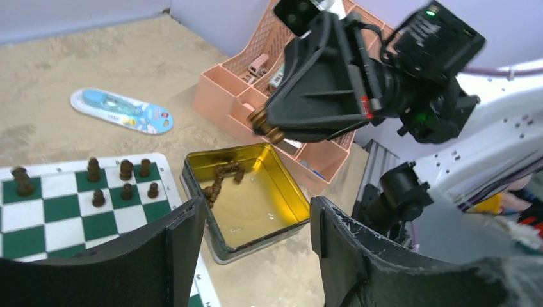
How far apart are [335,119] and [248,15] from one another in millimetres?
678

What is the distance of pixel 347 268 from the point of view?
83 mm

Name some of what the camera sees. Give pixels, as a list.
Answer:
- gold tin (282, 220)

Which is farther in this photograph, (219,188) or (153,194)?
(219,188)

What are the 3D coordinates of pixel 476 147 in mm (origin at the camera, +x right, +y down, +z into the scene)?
(318, -14, 430)

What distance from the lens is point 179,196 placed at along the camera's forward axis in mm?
437

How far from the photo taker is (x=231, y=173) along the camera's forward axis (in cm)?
51.0

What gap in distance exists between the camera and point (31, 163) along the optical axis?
1.225ft

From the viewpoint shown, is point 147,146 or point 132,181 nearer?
point 132,181

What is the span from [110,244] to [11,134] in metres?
0.450

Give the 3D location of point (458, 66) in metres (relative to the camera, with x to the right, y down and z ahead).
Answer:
(0.171, -0.083, 0.254)

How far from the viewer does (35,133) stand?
1.321 feet

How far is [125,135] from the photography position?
0.468 meters

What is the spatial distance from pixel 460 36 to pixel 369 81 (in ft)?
0.308

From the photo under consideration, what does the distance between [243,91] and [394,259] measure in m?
0.510

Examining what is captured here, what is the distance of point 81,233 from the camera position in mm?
344

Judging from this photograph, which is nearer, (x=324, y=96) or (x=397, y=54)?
(x=324, y=96)

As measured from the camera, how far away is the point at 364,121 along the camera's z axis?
21.9 centimetres
